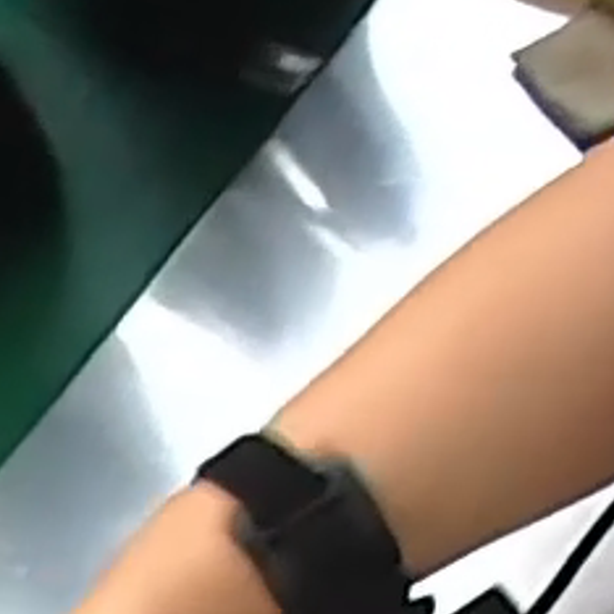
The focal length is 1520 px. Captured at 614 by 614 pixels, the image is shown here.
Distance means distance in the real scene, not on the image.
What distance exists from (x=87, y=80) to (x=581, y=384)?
0.355 metres

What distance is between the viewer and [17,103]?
657 millimetres

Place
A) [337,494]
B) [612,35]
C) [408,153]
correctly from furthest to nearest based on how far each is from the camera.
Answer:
[408,153]
[612,35]
[337,494]

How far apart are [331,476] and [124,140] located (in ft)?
1.150

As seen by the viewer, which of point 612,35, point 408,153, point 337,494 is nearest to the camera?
point 337,494

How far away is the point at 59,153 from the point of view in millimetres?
691

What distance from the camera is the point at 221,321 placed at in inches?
37.84

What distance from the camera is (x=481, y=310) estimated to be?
1.333 ft

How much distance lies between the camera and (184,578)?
14.78 inches

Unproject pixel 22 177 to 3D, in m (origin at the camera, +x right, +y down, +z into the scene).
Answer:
(-0.126, -0.058, 0.684)

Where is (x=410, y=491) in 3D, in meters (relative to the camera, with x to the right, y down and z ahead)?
(0.028, 0.050, 0.412)

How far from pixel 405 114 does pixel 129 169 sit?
0.173 meters

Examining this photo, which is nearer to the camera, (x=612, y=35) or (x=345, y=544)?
(x=345, y=544)

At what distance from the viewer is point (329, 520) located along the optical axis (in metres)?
0.383

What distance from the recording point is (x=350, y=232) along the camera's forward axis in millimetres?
891

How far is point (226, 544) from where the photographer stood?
37.9cm

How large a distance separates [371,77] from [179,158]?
5.10 inches

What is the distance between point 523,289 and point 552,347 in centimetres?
1.8

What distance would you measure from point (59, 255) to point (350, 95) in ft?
0.597

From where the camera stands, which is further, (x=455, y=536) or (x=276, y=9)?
(x=276, y=9)

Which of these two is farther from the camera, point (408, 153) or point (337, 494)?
point (408, 153)

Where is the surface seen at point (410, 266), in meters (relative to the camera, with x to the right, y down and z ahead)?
(0.062, -0.024, 0.900)

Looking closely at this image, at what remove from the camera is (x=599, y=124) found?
63.8 centimetres
